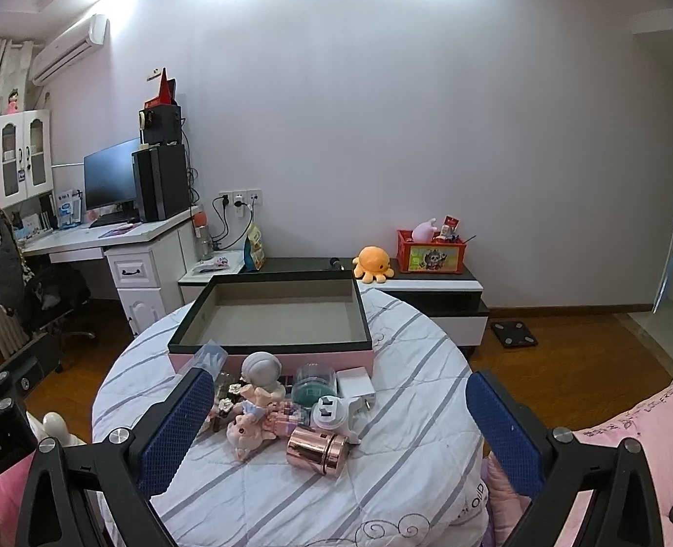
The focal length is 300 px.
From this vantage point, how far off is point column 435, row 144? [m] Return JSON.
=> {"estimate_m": 1.41}
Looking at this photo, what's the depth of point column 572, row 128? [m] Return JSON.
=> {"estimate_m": 1.27}
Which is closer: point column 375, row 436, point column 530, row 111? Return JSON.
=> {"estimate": "point column 375, row 436"}
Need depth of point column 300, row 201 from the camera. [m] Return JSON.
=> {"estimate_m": 1.56}
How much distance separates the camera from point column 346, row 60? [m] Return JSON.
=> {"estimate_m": 1.26}
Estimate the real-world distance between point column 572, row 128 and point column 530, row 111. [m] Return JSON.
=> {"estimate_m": 0.34}
